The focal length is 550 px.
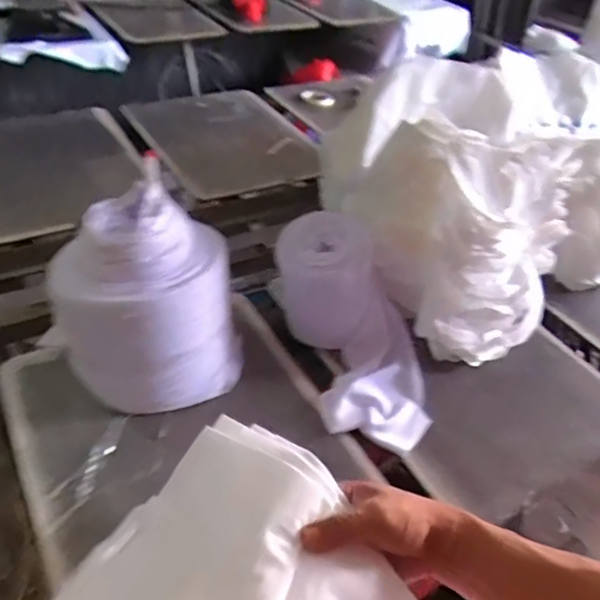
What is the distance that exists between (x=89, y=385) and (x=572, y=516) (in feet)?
4.814

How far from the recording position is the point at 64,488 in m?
0.690

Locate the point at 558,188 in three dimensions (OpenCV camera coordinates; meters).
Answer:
(0.408, -0.175, 0.874)

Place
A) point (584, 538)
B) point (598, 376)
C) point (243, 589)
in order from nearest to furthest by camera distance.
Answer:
point (243, 589) < point (598, 376) < point (584, 538)

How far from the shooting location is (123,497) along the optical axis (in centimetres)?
70.4

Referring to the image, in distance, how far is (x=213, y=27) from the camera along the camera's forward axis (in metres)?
2.326

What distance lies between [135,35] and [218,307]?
193.5 centimetres

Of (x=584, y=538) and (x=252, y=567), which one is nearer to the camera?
(x=252, y=567)

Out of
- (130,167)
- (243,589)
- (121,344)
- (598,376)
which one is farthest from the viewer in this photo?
(130,167)

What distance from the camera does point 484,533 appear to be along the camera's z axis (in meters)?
0.451

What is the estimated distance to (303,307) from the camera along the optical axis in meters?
0.841

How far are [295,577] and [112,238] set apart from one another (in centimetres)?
46.4

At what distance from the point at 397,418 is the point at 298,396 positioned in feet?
0.491

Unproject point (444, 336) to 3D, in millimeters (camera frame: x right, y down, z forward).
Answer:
(224, 56, 859)

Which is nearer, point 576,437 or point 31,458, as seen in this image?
point 31,458

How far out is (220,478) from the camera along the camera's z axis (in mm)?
521

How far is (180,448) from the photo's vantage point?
2.492 ft

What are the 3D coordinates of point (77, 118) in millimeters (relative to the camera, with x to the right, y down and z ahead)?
(-564, -460, 1404)

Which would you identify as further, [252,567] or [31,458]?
[31,458]

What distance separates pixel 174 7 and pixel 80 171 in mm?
1291

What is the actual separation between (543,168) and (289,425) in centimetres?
54.4

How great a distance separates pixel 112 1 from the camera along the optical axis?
2132 mm

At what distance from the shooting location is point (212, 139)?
4.706 feet
